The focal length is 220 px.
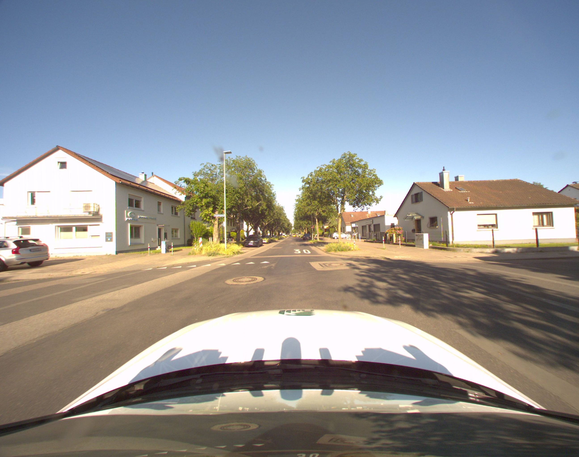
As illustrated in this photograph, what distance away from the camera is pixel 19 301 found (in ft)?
18.8

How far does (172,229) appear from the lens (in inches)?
1086

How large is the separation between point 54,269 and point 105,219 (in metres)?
7.19

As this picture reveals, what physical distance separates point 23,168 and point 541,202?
41440 mm

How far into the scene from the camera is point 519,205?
17.4 meters

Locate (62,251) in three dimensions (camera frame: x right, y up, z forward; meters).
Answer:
(-18.88, -1.93, 17.68)

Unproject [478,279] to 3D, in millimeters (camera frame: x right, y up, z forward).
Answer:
(5305, -1479, 6208)

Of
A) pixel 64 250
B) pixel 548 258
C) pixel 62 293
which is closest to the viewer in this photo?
pixel 62 293

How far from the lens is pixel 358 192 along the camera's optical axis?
60.0 ft

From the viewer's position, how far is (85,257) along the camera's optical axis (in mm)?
17064

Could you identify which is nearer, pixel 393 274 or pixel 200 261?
pixel 393 274

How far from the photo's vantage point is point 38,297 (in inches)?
240

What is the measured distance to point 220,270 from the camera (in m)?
9.40

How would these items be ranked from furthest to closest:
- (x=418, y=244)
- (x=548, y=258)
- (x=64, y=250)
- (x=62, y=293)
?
(x=64, y=250) → (x=418, y=244) → (x=548, y=258) → (x=62, y=293)

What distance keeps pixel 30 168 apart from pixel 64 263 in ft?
34.3

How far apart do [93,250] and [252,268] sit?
16756 millimetres

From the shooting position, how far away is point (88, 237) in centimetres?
1797

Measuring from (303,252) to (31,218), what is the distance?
69.9ft

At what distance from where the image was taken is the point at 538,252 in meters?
11.7

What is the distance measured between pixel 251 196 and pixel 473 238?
24.6 meters

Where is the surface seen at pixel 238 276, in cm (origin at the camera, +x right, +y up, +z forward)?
(-197, -173, 776)

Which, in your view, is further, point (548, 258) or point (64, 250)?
point (64, 250)

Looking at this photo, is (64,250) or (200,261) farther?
(64,250)
